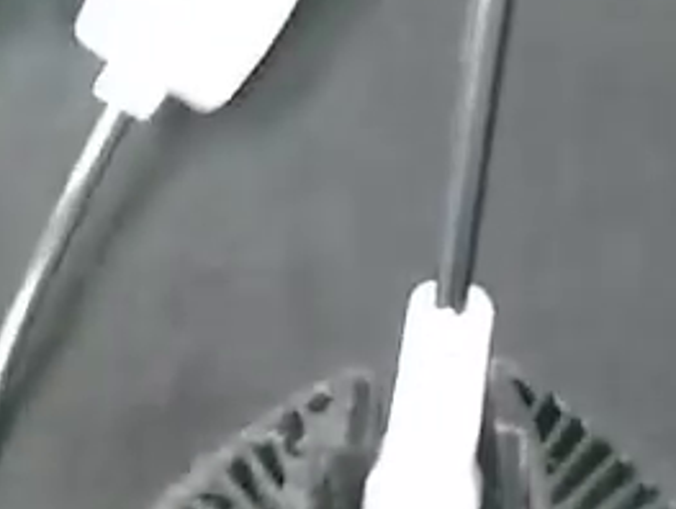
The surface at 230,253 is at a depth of 22.1 cm.
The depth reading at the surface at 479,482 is 12.1 cm.
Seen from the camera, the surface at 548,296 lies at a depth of 19.6 cm.
